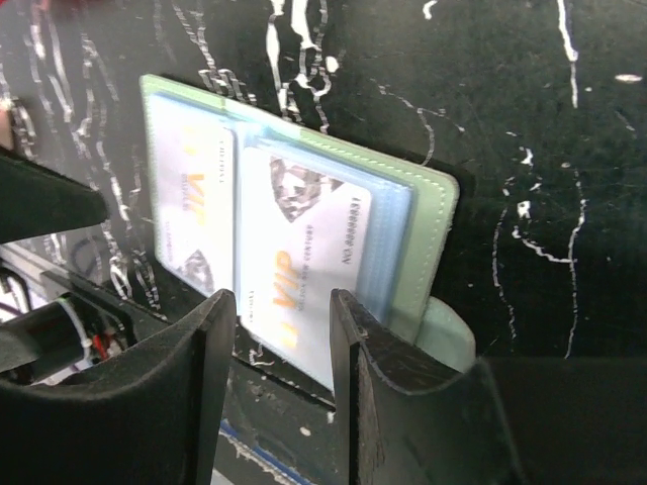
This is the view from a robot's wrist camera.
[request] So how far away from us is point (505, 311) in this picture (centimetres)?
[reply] 13 cm
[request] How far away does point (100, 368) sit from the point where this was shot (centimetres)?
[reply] 8 cm
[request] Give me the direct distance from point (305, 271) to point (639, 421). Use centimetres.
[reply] 14 cm
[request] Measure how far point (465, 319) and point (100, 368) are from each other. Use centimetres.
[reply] 11 cm
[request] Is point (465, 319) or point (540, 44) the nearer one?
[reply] Point (540, 44)
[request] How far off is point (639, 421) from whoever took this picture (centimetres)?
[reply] 3 cm
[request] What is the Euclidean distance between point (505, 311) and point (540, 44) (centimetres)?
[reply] 7 cm
